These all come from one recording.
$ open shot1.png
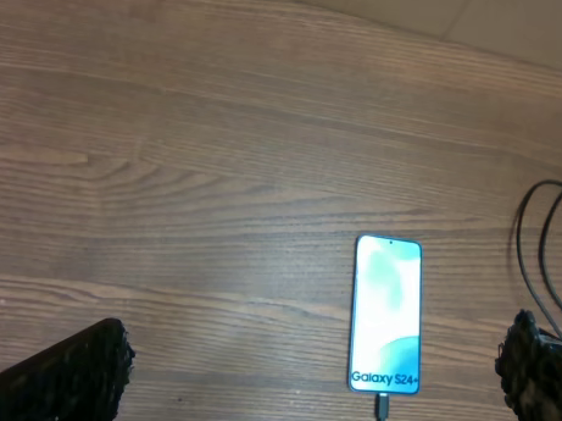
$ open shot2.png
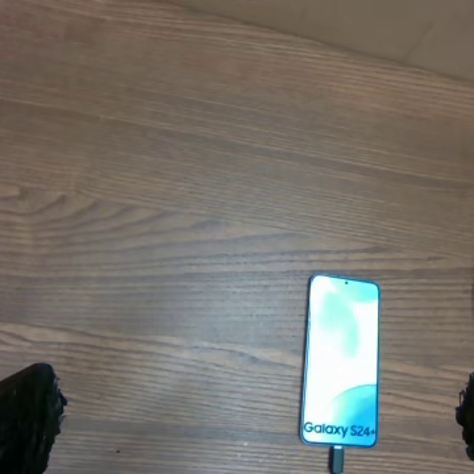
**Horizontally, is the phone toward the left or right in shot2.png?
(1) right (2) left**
(1)

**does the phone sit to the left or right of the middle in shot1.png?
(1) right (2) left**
(1)

